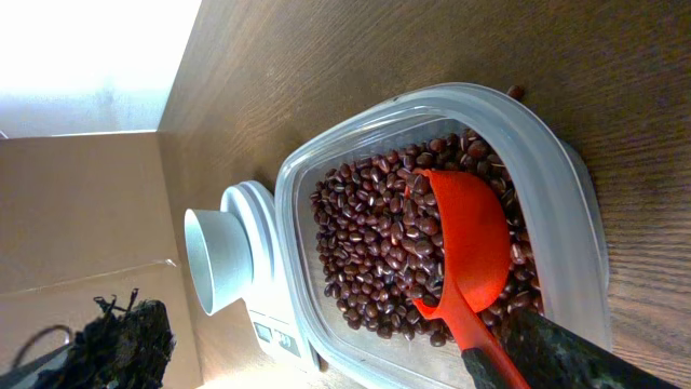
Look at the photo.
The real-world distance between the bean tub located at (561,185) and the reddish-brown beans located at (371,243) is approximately 10.8 centimetres.
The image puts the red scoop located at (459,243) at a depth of 11.8 centimetres.
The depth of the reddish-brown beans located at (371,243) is 18.2 centimetres.
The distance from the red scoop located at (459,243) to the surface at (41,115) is 107.9 centimetres.
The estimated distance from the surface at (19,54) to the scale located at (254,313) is 60.5 centimetres.
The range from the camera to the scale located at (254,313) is 46.0 centimetres.
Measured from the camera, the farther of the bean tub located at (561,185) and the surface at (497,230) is the surface at (497,230).
